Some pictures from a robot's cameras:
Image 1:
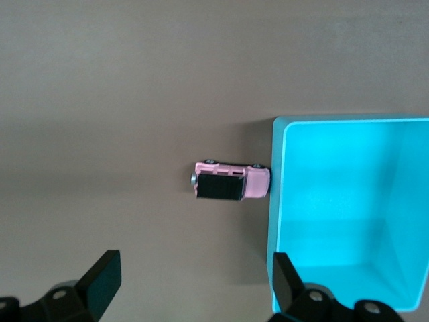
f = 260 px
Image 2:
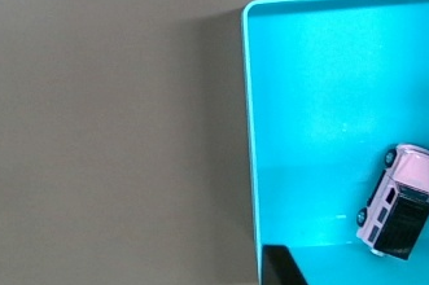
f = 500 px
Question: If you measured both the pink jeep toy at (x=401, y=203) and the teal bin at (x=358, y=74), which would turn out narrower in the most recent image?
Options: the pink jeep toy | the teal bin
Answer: the pink jeep toy

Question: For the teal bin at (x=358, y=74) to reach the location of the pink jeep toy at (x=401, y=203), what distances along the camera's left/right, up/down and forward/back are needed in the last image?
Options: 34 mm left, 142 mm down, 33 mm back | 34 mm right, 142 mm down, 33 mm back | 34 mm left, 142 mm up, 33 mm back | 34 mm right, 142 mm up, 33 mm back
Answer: 34 mm right, 142 mm down, 33 mm back

